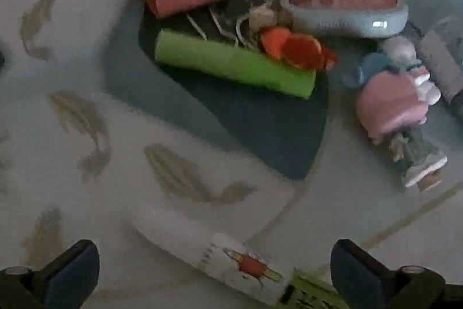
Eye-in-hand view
Q: If a level laser beam moves upward across the image from its bottom, which of the green packet near 234,62 or the white tube does it cross first? Format: JSON
A: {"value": "the white tube"}
Q: Which direction, right or left, would you tug the pale blue oval case near 346,17 to get it farther from the middle of the image? Format: JSON
A: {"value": "right"}
